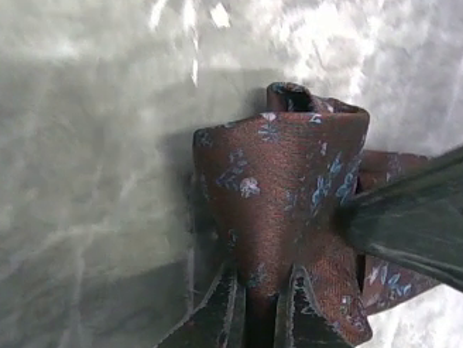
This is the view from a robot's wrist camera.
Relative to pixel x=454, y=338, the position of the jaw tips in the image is higher.
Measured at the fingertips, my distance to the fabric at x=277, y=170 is 4 cm.
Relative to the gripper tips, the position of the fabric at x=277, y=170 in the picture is higher.
